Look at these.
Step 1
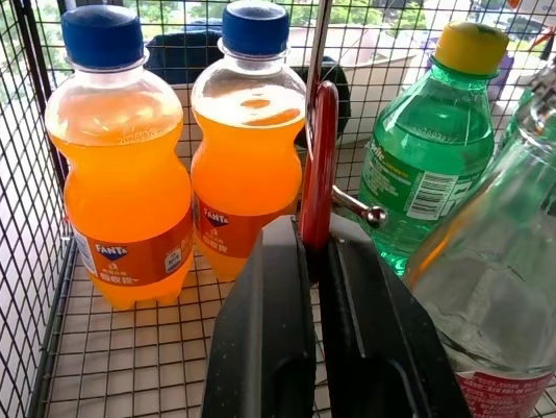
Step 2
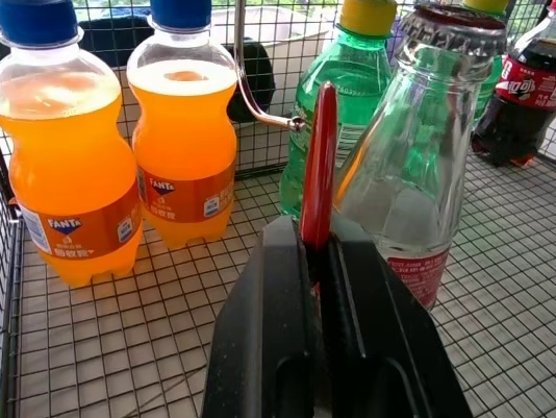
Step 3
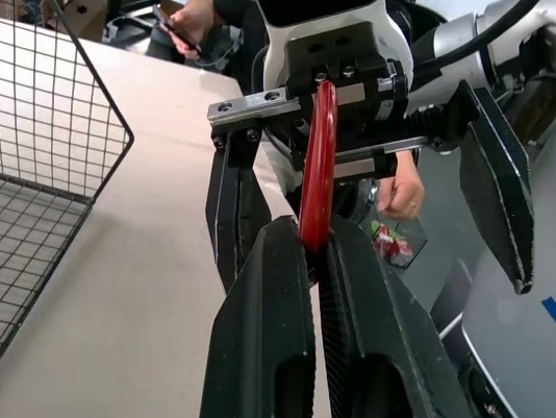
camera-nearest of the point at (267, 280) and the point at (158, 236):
point at (267, 280)
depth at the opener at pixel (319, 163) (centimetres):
8.1
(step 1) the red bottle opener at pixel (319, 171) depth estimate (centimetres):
7.9
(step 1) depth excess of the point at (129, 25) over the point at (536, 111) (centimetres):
6.3
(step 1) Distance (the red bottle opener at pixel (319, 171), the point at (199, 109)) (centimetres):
13.7
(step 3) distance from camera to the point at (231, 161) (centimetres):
15.6
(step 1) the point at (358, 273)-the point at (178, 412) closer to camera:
point at (358, 273)
